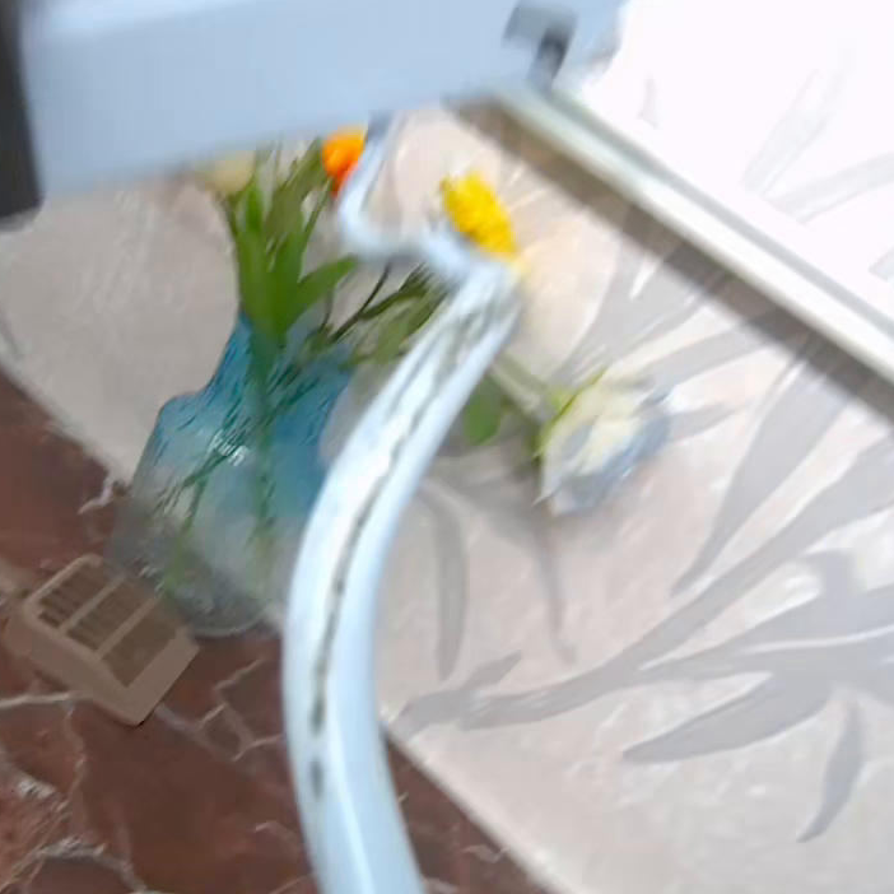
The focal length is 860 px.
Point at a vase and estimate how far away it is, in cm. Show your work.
Position in the image: (226, 483)
Endpoints: (182, 616), (272, 345)
Apparent span = √((272 − 182)² + (616 − 345)²) = 286 px
Actual span ≈ 18.4 cm
Distance from the camera = focal length × actual span / apparent span = 860 × 18.4 / 286 = 55.3 cm
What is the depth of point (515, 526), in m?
0.587
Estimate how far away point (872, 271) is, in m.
0.467
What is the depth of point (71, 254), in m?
0.706
